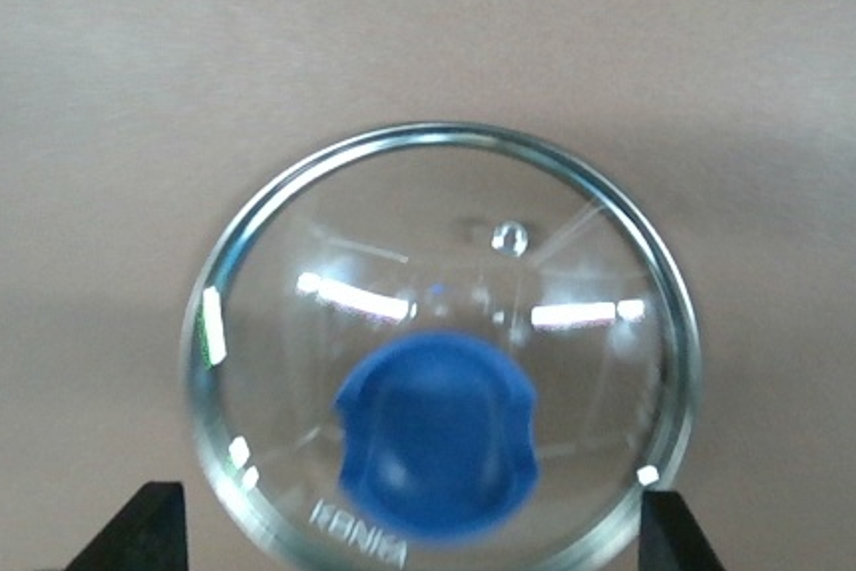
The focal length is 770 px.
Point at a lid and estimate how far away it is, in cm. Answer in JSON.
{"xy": [444, 341], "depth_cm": 21.2}
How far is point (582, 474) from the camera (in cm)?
27.3
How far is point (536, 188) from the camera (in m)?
0.256
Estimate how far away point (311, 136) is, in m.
0.252
